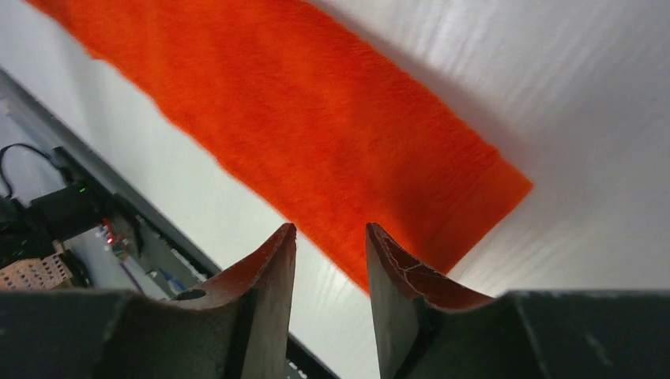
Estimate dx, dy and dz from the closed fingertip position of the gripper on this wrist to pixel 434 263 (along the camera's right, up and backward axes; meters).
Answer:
(0.051, -0.019, -0.017)

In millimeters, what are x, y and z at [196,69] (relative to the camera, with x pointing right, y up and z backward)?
(-83, 74, -206)

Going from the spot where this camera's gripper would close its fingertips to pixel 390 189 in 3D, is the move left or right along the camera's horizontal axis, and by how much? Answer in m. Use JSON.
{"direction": "right", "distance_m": 0.029}

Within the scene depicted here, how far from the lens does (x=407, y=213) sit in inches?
6.50

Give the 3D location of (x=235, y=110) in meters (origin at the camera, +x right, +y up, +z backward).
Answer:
(-0.058, 0.048, -0.201)

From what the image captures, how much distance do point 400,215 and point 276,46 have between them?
0.336 ft

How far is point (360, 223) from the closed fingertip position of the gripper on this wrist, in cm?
4.1

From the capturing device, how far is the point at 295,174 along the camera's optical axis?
19.8 centimetres

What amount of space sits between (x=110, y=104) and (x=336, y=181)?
26.6 cm

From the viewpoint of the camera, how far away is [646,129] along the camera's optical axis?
10.1 cm

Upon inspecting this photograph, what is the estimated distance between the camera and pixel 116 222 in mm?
434

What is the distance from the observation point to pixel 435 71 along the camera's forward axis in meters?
0.131

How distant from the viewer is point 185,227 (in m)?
0.337

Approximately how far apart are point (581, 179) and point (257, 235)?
0.681 feet

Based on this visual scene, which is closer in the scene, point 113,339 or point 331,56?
point 113,339

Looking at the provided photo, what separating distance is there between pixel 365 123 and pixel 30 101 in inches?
22.13

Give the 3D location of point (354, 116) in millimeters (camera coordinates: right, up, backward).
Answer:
(10, 34, -157)

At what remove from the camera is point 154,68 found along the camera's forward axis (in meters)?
0.233

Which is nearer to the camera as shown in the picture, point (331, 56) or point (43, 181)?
point (331, 56)

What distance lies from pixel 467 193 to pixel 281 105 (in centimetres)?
10.2

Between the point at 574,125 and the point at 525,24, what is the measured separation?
3.7cm

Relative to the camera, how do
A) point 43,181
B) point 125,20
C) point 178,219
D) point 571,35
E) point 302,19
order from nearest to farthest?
point 571,35
point 302,19
point 125,20
point 178,219
point 43,181

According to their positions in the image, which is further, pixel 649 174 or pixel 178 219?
pixel 178 219

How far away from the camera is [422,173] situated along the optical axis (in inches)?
5.88

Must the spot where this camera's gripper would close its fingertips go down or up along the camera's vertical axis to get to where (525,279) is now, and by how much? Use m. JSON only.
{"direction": "down", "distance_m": 0.021}

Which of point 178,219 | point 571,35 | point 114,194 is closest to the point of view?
point 571,35

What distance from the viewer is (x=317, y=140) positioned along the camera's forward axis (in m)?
0.178
